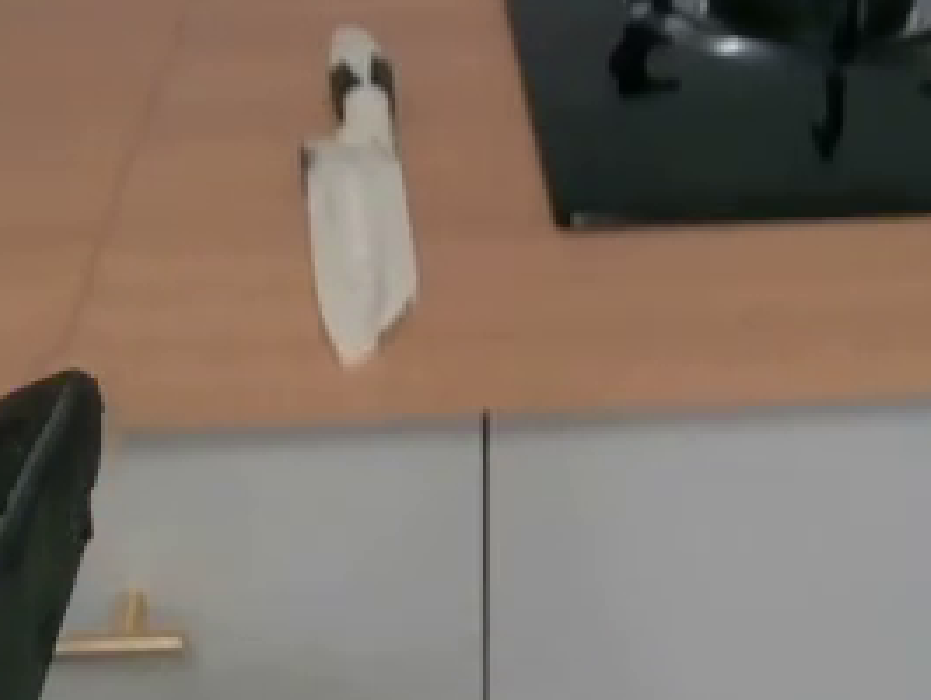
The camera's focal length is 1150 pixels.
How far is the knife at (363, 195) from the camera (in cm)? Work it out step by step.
Actual size ≈ 4.4 cm
Edge pixels: (304, 202), (408, 190)
Apparent size = √((408 − 304)² + (202 − 190)²) = 105 px
Distance = focal length × actual size ÷ apparent size = 1150 × 4.4 ÷ 105 = 48.2 cm
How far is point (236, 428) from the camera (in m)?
0.43
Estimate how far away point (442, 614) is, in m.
0.53
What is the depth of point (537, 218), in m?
0.49
